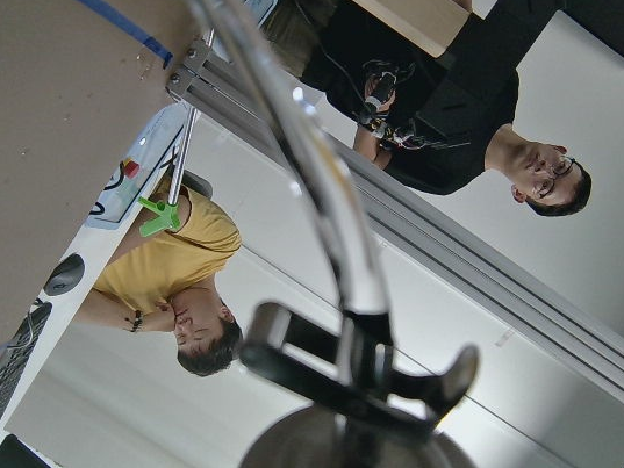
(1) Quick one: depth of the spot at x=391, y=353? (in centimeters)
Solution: roughly 21.4 cm
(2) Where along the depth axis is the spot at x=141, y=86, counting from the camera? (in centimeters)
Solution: roughly 53.9 cm
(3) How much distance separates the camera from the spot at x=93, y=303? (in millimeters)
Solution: roughly 1502 mm
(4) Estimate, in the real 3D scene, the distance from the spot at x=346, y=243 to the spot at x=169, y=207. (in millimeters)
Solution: roughly 991 mm
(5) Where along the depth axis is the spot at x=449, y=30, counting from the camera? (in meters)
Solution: roughly 1.207 m
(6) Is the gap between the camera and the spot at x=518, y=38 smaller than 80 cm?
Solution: no
